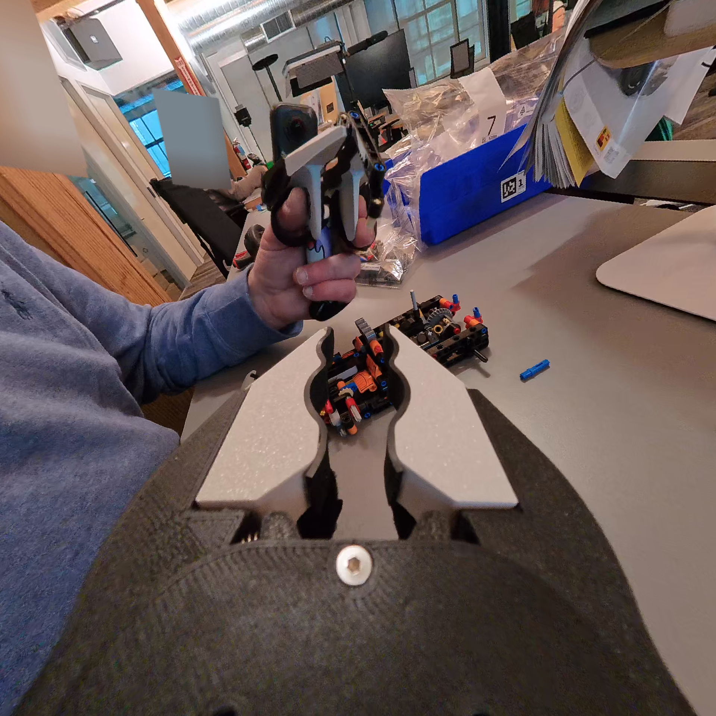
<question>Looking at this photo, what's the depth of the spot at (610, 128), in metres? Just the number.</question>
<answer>0.296</answer>
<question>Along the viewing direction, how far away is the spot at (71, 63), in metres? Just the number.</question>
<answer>3.729</answer>
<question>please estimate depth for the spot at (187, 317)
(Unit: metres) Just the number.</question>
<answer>0.372</answer>
